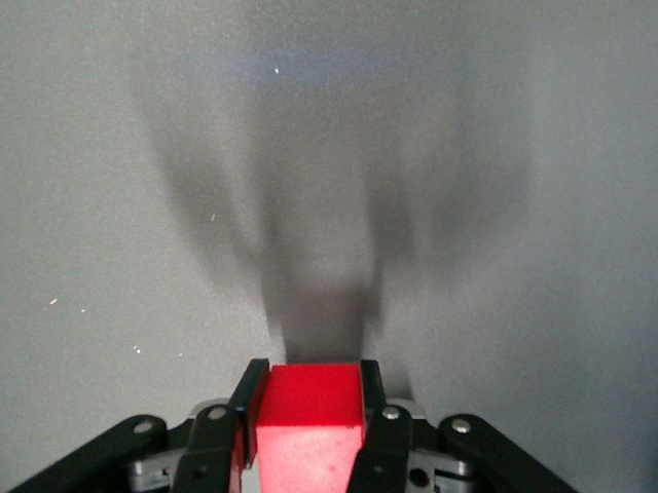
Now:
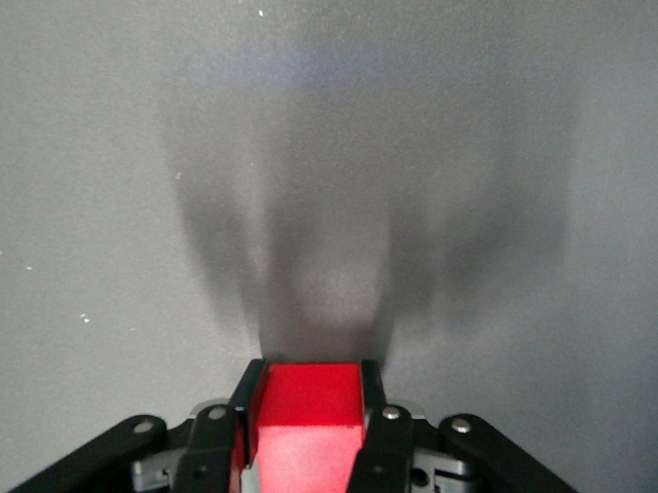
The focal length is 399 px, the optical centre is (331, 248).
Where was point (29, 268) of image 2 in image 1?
[82, 311]
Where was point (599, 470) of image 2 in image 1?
[600, 433]
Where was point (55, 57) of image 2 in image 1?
[93, 124]
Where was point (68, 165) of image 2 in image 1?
[111, 218]
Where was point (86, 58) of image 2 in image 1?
[121, 122]
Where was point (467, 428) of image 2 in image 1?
on the gripper
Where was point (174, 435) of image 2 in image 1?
on the gripper
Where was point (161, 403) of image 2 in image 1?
hidden
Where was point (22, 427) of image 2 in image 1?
hidden
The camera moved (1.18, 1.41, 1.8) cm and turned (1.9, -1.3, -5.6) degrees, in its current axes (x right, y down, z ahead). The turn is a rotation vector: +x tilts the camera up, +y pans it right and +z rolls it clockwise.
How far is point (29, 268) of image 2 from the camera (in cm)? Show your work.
Same point in image 1: (82, 311)
Lens distortion: small
Corrected for the turn = (82, 311) rotated by (-1.9, 1.3, 5.6) degrees = (88, 300)
Parallax in x = 88 - 29 = 59 px
Pixels from centre = 88 - 331 = -243 px
Depth = (focal length * move right - pixels from centre * move ahead) / parallax = (399 * 1.18 - (-243) * 1.8) / 59 = (470.82 - (-437.4)) / 59 = 908.22 / 59 = 15.4 cm
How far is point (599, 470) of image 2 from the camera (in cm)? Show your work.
Same point in image 1: (600, 433)
Lens distortion: small
Corrected for the turn = (600, 433) rotated by (-1.9, 1.3, 5.6) degrees = (597, 479)
Parallax in y = 479 - 470 = 9 px, too small to triangulate
Estimated depth: about 17.0 cm
